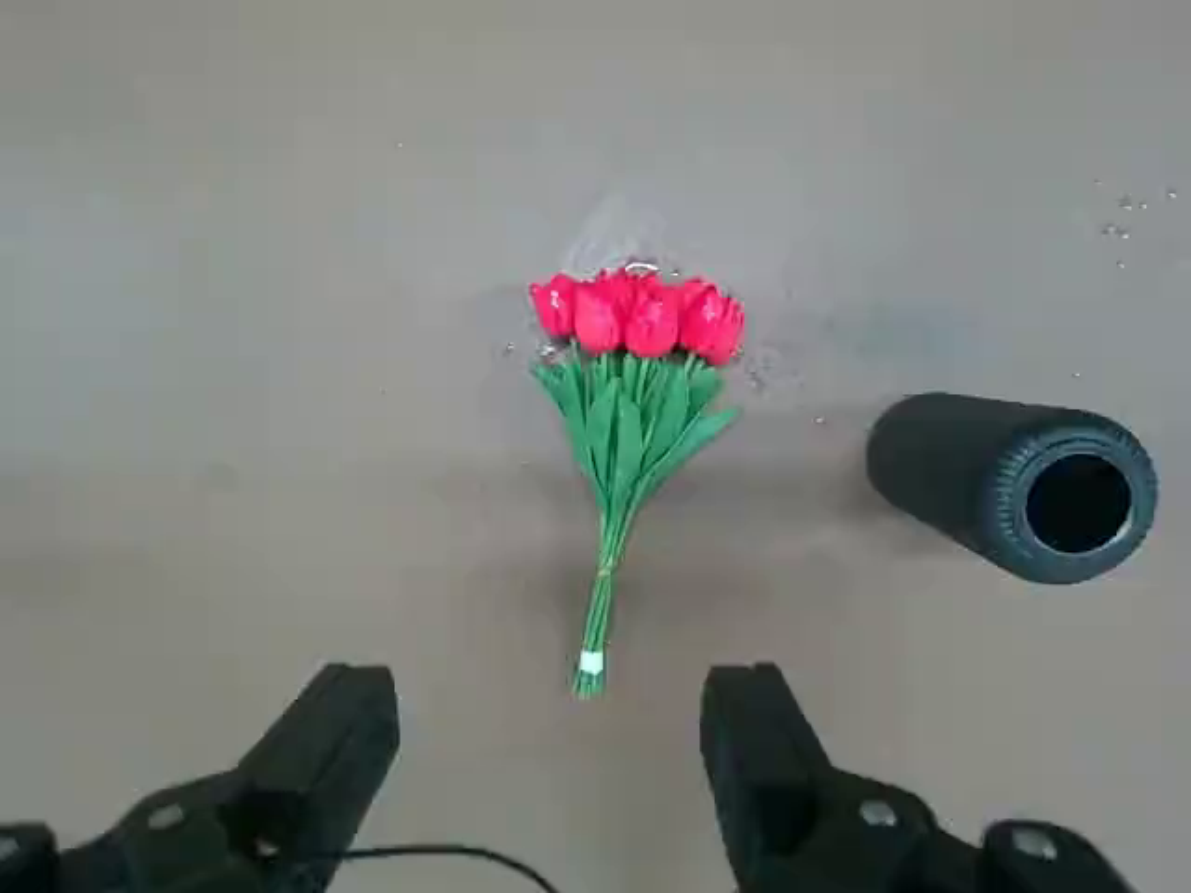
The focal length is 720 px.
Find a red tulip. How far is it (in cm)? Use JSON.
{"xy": [551, 296], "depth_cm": 52.7}
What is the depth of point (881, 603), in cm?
57.5
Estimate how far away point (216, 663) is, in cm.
60.3
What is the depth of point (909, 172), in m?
0.530
